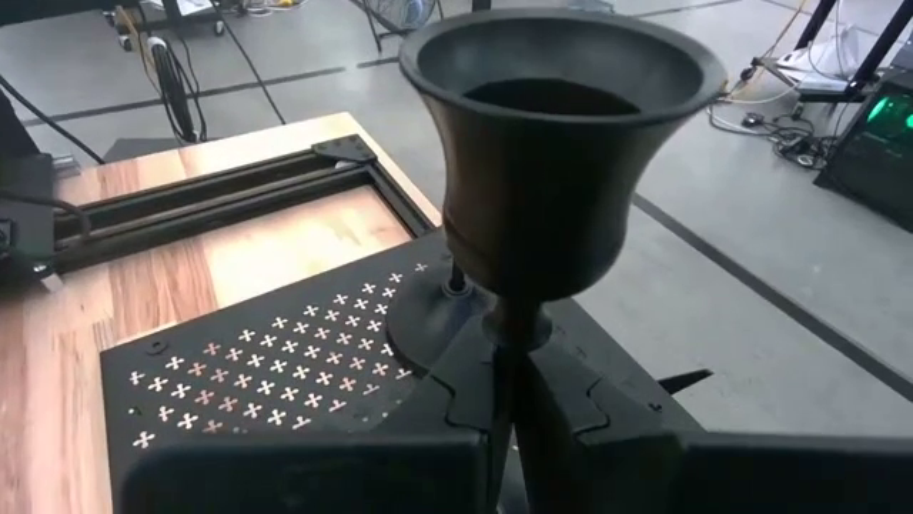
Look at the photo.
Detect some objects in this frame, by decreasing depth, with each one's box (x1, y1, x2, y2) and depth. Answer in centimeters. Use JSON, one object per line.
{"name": "black metal frame", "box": [752, 0, 913, 103], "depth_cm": 249.5}
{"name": "black cable", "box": [151, 40, 208, 143], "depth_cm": 116.3}
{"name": "black metal frame", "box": [53, 136, 434, 273], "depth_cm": 45.9}
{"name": "black cable", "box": [0, 188, 91, 261], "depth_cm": 43.5}
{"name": "black perforated board", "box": [101, 233, 699, 510], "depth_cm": 21.8}

